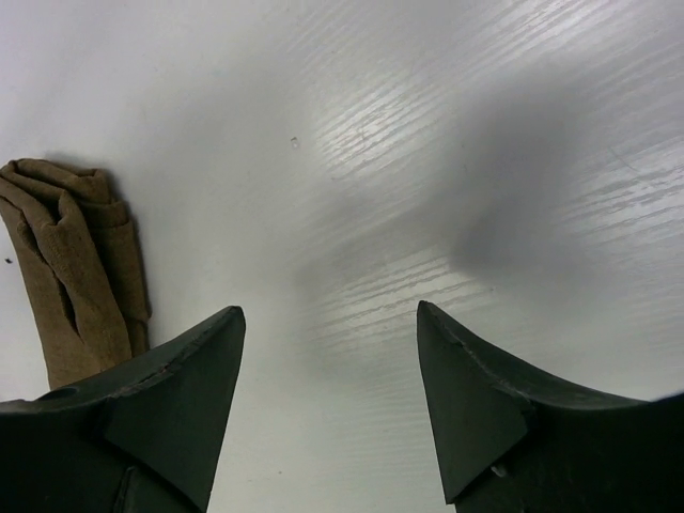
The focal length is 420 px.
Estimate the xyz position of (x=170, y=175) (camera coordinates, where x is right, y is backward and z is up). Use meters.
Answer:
(-0.085, -0.207, 0.041)

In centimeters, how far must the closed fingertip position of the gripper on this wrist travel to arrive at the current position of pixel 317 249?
4.7

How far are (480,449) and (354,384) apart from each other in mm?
133

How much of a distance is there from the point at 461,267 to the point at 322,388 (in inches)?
4.00

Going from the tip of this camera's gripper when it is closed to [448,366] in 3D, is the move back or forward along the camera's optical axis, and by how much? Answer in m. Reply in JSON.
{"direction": "back", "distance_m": 0.044}

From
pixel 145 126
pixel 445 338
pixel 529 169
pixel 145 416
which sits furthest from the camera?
pixel 145 126

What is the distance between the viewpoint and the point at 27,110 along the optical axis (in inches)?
9.05

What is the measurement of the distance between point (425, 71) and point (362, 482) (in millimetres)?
211

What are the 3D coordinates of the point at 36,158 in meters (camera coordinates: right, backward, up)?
(-0.178, -0.242, 0.058)

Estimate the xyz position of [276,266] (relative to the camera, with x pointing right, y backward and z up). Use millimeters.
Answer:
(-32, -202, -3)

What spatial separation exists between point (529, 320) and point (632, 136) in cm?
7.2

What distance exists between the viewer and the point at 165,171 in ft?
0.680

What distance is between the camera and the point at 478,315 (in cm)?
17.1

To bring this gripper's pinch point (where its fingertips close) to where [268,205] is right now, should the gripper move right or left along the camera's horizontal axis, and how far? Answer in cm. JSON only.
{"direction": "left", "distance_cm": 2.9}

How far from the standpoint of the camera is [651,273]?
0.141 metres

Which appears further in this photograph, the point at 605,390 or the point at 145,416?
the point at 605,390

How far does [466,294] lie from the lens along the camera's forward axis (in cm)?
16.9

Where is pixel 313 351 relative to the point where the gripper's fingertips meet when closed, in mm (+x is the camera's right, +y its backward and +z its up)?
(-10, -64, -27)

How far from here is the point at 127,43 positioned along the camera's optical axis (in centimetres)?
18.8

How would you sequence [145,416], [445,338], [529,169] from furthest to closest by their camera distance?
1. [529,169]
2. [445,338]
3. [145,416]

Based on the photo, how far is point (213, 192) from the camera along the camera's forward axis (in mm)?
201

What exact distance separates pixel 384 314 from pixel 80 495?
0.139m

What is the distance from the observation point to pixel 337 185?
0.571 feet

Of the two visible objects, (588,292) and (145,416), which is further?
(588,292)

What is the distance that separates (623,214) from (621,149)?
0.021 m

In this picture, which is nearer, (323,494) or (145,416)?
(145,416)

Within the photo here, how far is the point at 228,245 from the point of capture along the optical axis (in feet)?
0.686
